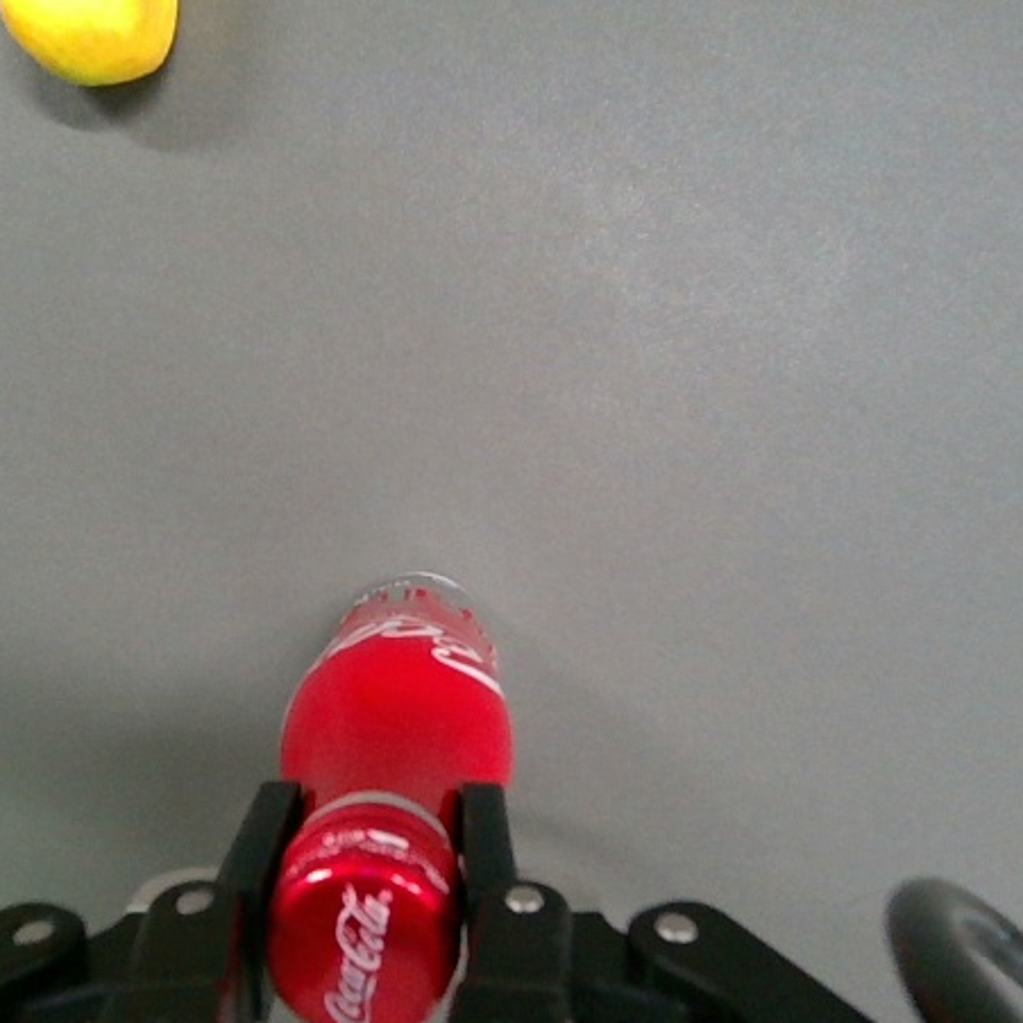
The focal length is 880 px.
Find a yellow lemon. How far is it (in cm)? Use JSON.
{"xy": [91, 32], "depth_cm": 24.7}
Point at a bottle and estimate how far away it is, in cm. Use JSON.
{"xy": [395, 713], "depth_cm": 16.2}
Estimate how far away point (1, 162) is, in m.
0.283
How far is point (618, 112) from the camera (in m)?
0.282
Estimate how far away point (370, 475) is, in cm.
29.3
